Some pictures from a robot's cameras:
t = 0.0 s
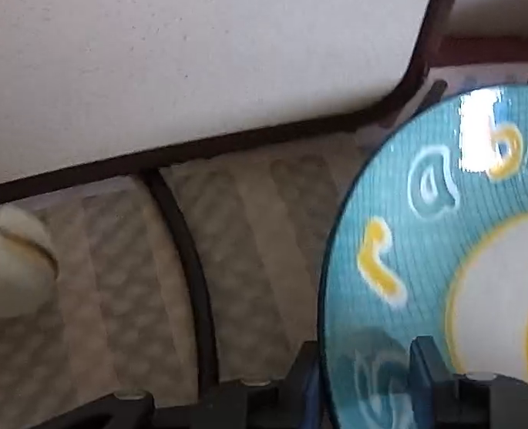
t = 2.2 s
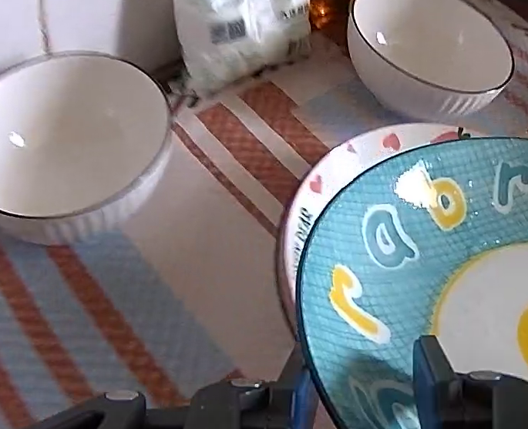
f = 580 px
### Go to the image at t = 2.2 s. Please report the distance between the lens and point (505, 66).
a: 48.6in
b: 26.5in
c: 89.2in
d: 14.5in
d

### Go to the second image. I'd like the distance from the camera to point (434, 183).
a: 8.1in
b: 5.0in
a

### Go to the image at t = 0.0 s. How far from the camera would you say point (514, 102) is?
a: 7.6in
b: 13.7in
a

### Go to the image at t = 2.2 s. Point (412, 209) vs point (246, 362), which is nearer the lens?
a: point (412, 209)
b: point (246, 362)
a

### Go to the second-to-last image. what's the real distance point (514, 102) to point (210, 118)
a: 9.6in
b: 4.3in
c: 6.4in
b

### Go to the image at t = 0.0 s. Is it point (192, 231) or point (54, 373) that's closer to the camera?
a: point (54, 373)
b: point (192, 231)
a

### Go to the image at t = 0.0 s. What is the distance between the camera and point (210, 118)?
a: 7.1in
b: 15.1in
a

